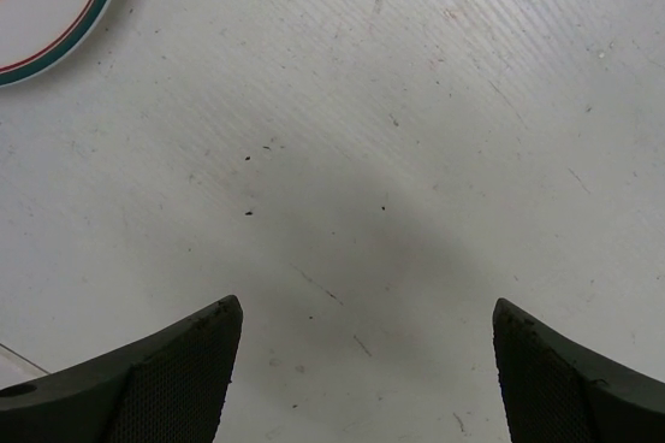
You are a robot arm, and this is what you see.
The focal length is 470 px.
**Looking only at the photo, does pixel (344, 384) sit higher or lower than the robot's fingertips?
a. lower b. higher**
a

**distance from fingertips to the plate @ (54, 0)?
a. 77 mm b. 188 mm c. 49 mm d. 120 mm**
b

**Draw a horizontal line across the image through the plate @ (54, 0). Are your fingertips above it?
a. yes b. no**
b

